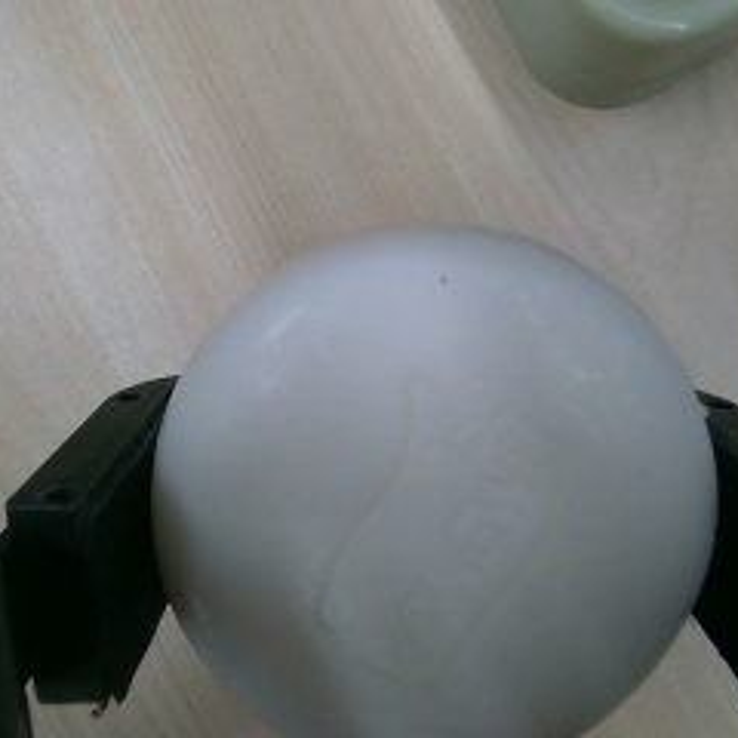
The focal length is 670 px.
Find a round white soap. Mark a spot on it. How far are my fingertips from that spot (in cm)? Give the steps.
Where the fingertips would meet: at (399, 407), depth ≈ 11.2 cm
Round white soap: at (435, 481), depth ≈ 6.8 cm
Forward = object depth − fingertip depth = 6.8 − 11.2 = -4.4 cm
Right of the fingertips ≈ 0.0 cm
Down from the fingertips ≈ 0.5 cm
Distance = √(forward² + right² + down²) = √((-4.4)² + 0.0² + 0.5²) = 4.4 cm
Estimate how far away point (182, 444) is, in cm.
7.4
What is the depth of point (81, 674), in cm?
6.9
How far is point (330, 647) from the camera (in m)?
0.070
